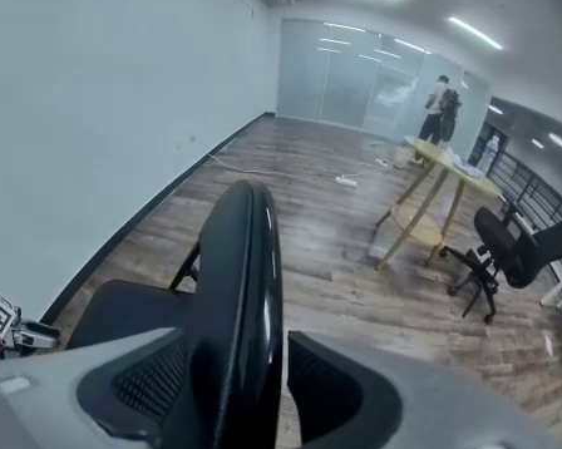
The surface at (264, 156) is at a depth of 222.3 cm.
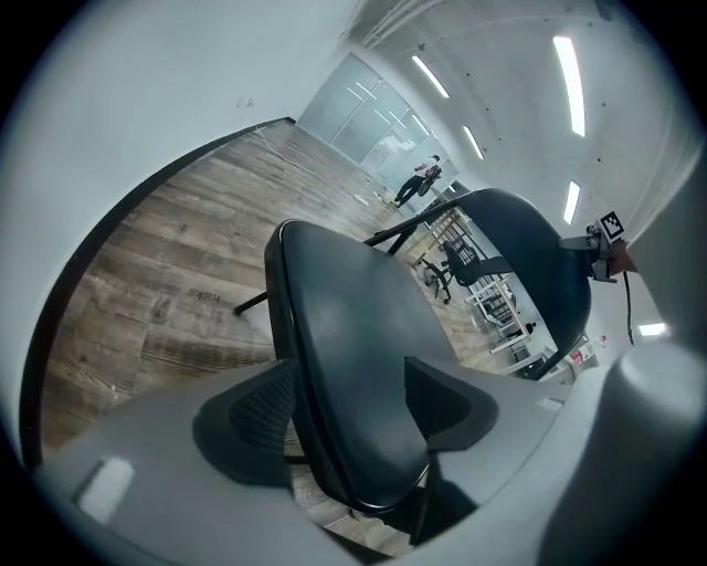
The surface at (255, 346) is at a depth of 43.4 cm.
